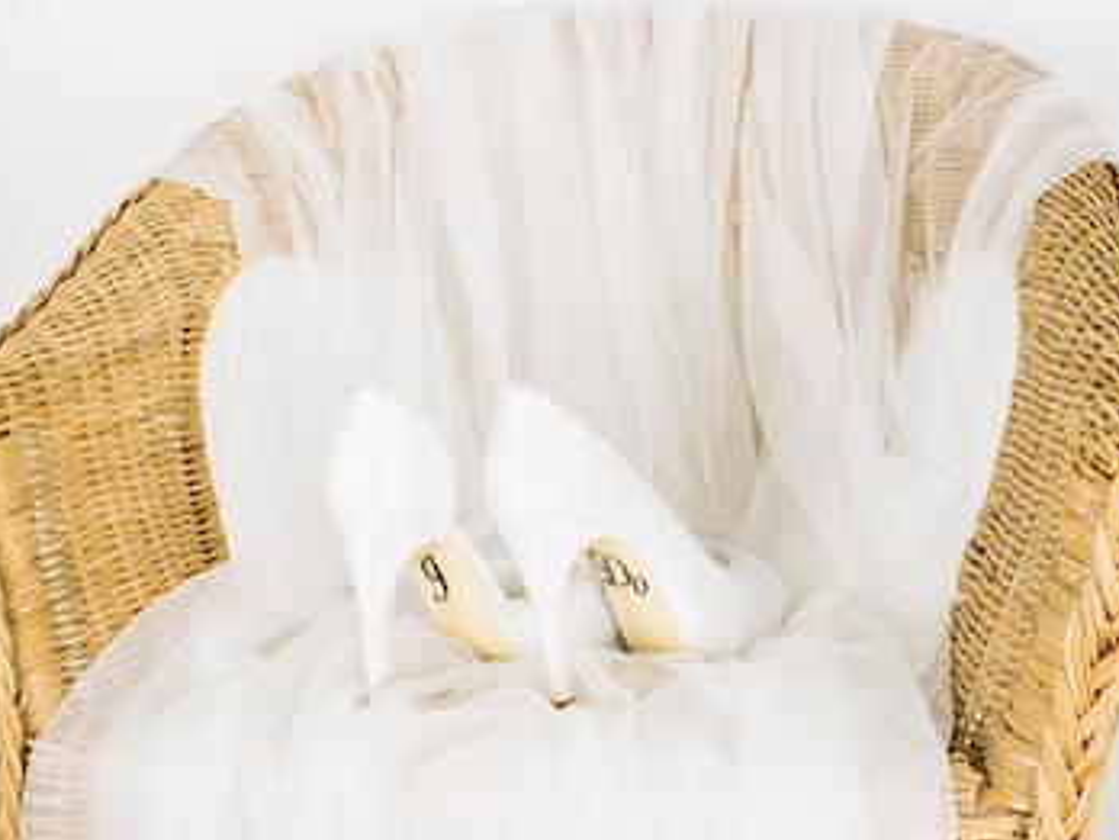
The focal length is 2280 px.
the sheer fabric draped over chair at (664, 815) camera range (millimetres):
1079
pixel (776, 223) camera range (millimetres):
1387
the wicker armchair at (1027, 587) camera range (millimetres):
1107
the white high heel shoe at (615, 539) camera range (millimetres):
1193
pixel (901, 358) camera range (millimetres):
1345
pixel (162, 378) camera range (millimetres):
1318
